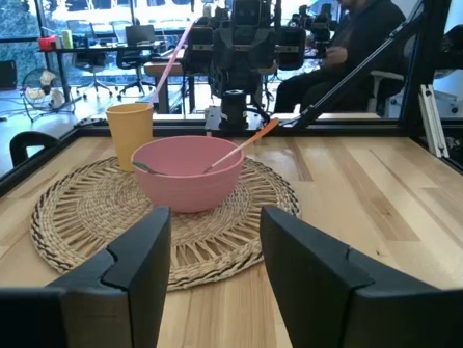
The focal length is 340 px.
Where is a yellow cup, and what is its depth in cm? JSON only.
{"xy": [128, 115], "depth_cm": 53.2}
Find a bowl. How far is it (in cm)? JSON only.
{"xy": [179, 156], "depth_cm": 52.0}
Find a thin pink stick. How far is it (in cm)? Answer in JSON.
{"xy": [186, 34], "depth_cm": 57.3}
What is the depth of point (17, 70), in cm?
478.2
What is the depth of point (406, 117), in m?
0.69
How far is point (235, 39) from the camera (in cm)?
55.8
